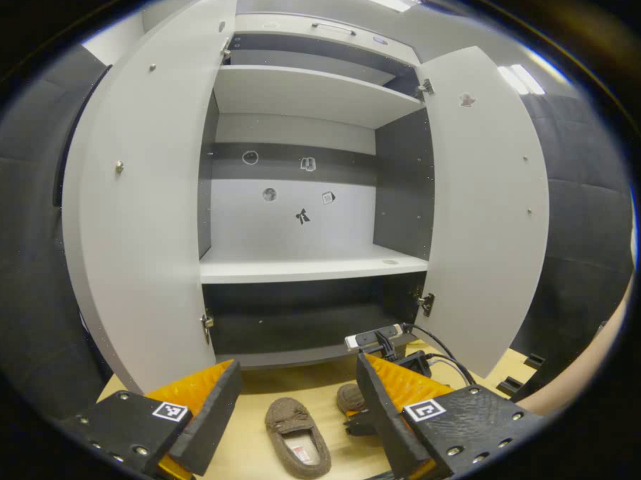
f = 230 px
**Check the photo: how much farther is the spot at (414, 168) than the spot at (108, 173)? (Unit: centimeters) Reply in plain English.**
The spot at (414, 168) is farther from the camera than the spot at (108, 173) by 40.0 cm.

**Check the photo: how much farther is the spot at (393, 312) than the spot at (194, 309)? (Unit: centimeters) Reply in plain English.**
The spot at (393, 312) is farther from the camera than the spot at (194, 309) by 28.9 cm.

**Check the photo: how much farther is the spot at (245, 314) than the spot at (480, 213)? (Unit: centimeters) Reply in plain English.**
The spot at (245, 314) is farther from the camera than the spot at (480, 213) by 19.4 cm.

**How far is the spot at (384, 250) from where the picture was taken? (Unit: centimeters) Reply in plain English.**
From the viewpoint of this photo, the spot at (384, 250) is 56.4 cm away.

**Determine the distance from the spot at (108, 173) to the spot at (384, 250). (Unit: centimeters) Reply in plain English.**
A straight line from the spot at (108, 173) to the spot at (384, 250) would be 56.6 cm long.

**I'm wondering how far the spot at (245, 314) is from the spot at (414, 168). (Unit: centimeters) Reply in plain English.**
The spot at (414, 168) and the spot at (245, 314) are 57.9 cm apart.

